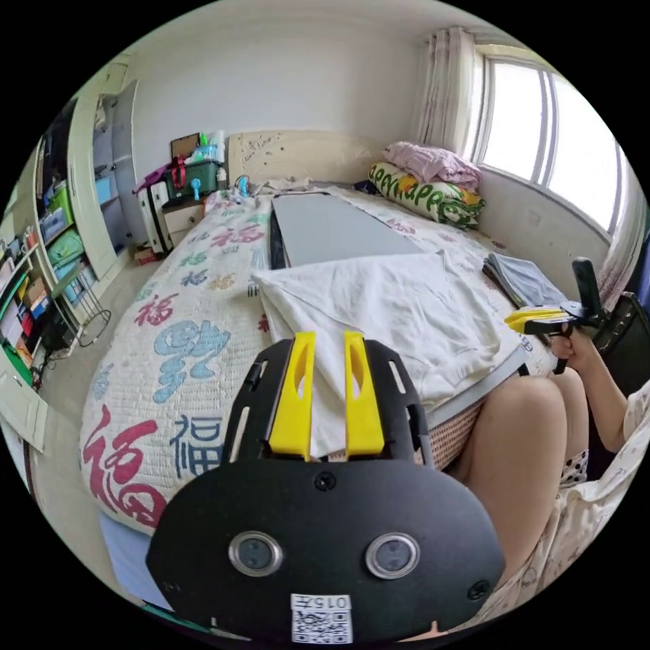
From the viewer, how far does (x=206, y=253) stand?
0.853 m

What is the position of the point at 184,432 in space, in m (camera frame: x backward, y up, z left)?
(-0.294, -0.214, 0.285)

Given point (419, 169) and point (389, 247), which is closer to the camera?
point (389, 247)

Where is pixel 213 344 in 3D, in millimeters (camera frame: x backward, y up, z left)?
(-471, -51, 300)

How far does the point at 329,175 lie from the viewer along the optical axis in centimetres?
254.7

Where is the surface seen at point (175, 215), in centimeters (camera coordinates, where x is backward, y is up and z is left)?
(-182.2, 141.0, 191.5)

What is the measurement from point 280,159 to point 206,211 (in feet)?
4.681

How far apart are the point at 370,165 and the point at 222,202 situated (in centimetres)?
239.0

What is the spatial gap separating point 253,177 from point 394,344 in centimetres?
315.0

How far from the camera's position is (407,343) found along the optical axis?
0.447 meters

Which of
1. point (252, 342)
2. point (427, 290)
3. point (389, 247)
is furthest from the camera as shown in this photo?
point (389, 247)

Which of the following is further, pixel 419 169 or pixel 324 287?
pixel 419 169

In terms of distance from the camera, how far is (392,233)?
41.44 inches

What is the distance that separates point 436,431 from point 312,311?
1.340ft

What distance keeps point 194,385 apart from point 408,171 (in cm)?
280.3

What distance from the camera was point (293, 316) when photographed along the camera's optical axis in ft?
1.621

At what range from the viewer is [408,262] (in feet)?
2.400

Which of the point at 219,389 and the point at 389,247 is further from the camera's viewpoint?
the point at 389,247

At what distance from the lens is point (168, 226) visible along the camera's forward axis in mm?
1883

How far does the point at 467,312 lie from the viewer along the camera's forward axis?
0.536 meters

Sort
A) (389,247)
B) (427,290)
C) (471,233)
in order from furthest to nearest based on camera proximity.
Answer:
(471,233) > (389,247) > (427,290)

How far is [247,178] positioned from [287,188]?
0.529 metres

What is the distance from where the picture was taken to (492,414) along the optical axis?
0.951 feet
